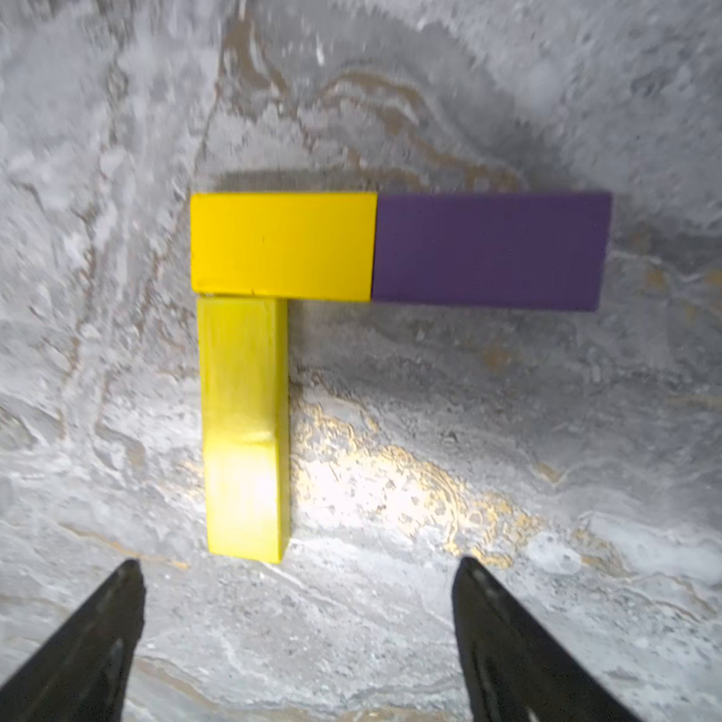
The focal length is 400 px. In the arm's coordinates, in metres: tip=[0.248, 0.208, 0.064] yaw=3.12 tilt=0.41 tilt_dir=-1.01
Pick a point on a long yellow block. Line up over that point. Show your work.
Long yellow block: pixel (243, 432)
Going straight down, the gripper lands at: (341, 477)
Error right in the picture ≈ -0.033 m
Error up in the picture ≈ 0.018 m
Picture right, in the arm's axes = (cos(yaw), sin(yaw)) = (cos(3.12), sin(3.12)) = (-1.000, 0.022)
Picture up, in the arm's axes = (-sin(yaw), cos(yaw)) = (-0.022, -1.000)
Move = error right × picture right + error up × picture up = -0.033 × (-1.000, 0.022) + 0.018 × (-0.022, -1.000) = (0.033, -0.019) m
Goal = tip + move = (0.248, 0.208) + (0.033, -0.019) = (0.281, 0.189) m
Length of the move = √(0.033² + (-0.019)²) = 0.038 m
Lined up to begin with (within 0.02 m)? 0.038 ≥ 0.02, so no
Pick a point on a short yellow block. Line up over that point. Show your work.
Short yellow block: pixel (280, 243)
Going straight down, the gripper lands at: (341, 477)
Error right in the picture ≈ -0.019 m
Error up in the picture ≈ 0.079 m
Picture right, in the arm's axes = (cos(yaw), sin(yaw)) = (cos(3.12), sin(3.12)) = (-1.000, 0.022)
Picture up, in the arm's axes = (-sin(yaw), cos(yaw)) = (-0.022, -1.000)
Move = error right × picture right + error up × picture up = -0.019 × (-1.000, 0.022) + 0.079 × (-0.022, -1.000) = (0.017, -0.079) m
Goal = tip + move = (0.248, 0.208) + (0.017, -0.079) = (0.265, 0.129) m
Length of the move = √(0.017² + (-0.079)²) = 0.081 m
Lined up to begin with (within 0.02 m)? 0.081 ≥ 0.02, so no
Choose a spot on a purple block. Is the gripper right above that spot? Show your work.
Purple block: pixel (489, 250)
Going straight down, the gripper lands at: (341, 477)
Error right in the picture ≈ 0.043 m
Error up in the picture ≈ 0.075 m
Picture right, in the arm's axes = (cos(yaw), sin(yaw)) = (cos(3.12), sin(3.12)) = (-1.000, 0.022)
Picture up, in the arm's axes = (-sin(yaw), cos(yaw)) = (-0.022, -1.000)
Move = error right × picture right + error up × picture up = 0.043 × (-1.000, 0.022) + 0.075 × (-0.022, -1.000) = (-0.045, -0.074) m
Goal = tip + move = (0.248, 0.208) + (-0.045, -0.074) = (0.203, 0.134) m
Length of the move = √((-0.045)² + (-0.074)²) = 0.087 m
Lined up (within 0.02 m)? 0.087 ≥ 0.02, so no
